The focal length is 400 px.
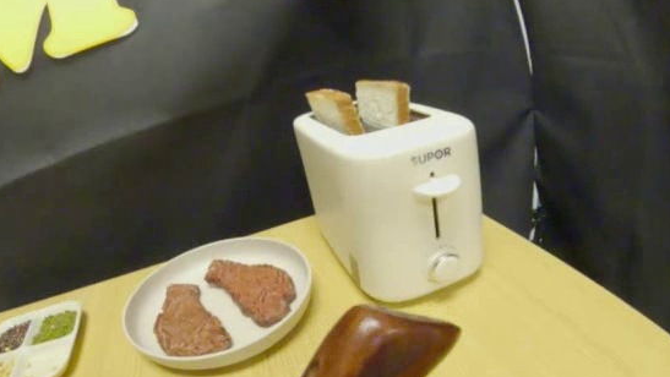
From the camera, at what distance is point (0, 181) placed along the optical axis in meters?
0.444

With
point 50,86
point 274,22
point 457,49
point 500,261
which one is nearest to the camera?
point 500,261

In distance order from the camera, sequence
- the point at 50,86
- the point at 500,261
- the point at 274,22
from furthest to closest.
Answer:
the point at 274,22
the point at 50,86
the point at 500,261

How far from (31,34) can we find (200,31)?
27.6 centimetres

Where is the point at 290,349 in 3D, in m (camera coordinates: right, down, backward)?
(-0.034, 0.150, -0.299)

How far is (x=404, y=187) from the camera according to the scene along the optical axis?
0.924ft

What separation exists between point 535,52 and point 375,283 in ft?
2.421

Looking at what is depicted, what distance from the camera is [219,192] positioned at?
0.606m

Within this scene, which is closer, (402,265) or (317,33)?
(402,265)

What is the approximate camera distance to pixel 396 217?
0.951 feet

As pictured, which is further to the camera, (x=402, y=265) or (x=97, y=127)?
(x=97, y=127)

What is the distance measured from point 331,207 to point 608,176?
652mm

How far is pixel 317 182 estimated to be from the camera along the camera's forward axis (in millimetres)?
393

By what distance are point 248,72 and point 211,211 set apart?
0.841 feet

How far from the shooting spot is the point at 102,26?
48.4cm

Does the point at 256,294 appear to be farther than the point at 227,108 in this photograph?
No

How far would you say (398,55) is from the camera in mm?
673

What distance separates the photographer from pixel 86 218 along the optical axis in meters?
0.520

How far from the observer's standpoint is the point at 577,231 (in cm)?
77.4

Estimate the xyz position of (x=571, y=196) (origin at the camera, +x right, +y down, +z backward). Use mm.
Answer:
(532, -2, -773)

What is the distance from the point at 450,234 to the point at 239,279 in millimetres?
218

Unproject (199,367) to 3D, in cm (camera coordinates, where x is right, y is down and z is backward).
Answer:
(-10.7, 16.3, -27.4)

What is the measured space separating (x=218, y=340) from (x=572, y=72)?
32.69 inches
